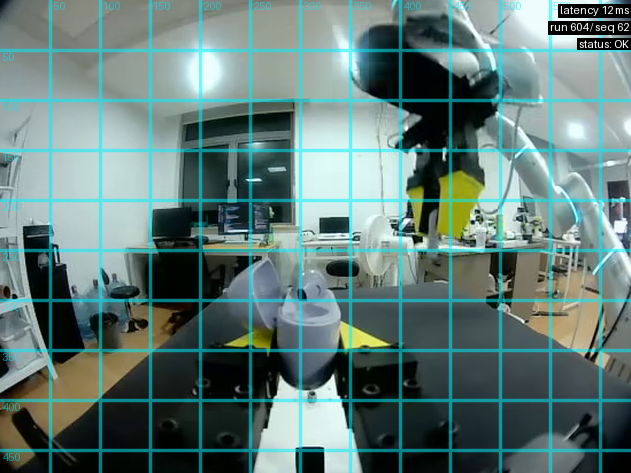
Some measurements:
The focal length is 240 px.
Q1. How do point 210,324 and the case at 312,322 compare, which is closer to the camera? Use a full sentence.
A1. From the camera's viewpoint, the closer of point 210,324 and the case at 312,322 is the case at 312,322.

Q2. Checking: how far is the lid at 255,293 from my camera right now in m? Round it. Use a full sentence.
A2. The range from the camera to the lid at 255,293 is 0.1 m.

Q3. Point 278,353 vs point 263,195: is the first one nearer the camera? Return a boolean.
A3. true

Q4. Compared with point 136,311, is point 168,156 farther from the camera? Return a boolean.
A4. true

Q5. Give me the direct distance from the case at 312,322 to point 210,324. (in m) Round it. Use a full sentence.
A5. The distance from the case at 312,322 to point 210,324 is 0.4 m.

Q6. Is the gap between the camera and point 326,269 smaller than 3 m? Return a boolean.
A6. true

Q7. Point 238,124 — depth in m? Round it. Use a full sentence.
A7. The picture puts point 238,124 at a depth of 2.9 m.

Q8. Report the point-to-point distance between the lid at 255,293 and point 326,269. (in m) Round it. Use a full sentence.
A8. Measured in 3D, the distance from the lid at 255,293 to point 326,269 is 2.0 m.

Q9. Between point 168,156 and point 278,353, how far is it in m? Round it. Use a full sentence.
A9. A string stretched from point 278,353 to point 168,156 would measure 3.6 m.

